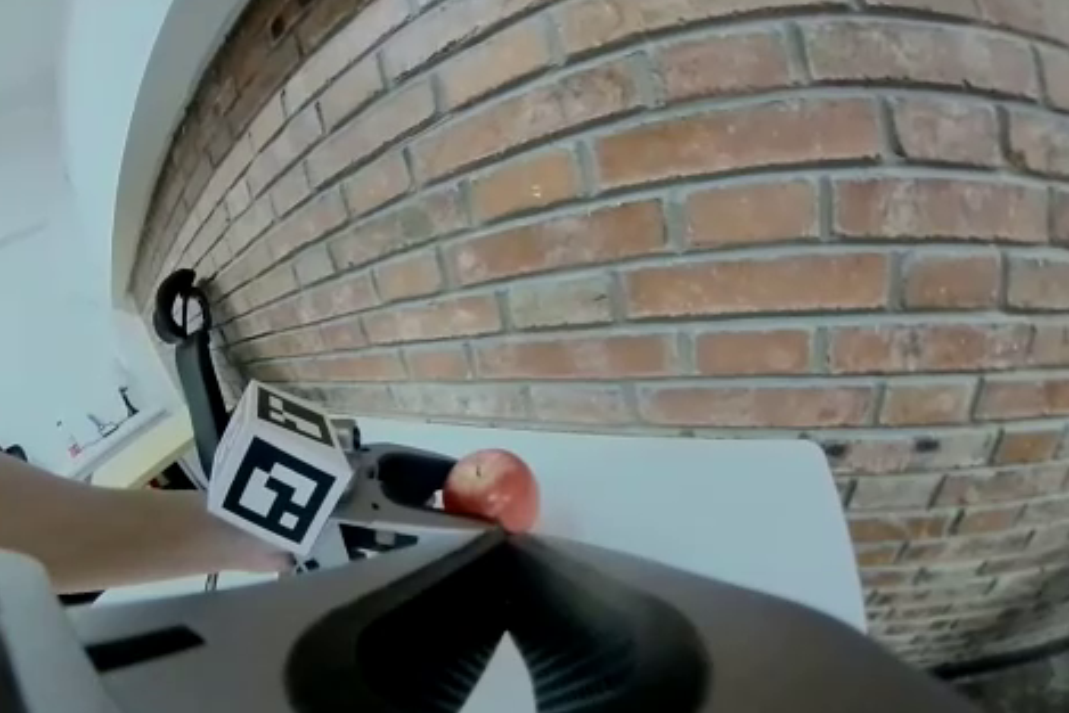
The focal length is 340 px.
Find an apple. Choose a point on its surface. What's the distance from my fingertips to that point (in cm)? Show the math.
Where the fingertips would meet: pixel (503, 530), depth ≈ 10.7 cm
Apple: pixel (488, 486), depth ≈ 25.3 cm
Ahead = object depth - fingertip depth = 25.3 - 10.7 = 14.6 cm
Right of the fingertips ≈ -2.0 cm
Down from the fingertips ≈ 3.7 cm
Total distance = sqrt(ahead^2 + right^2 + down^2) = sqrt(14.6^2 + (-2.0)^2 + 3.7^2) = 15.2 cm
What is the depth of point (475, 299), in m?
0.372
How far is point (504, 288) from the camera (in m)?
0.352
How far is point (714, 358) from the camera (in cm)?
29.1
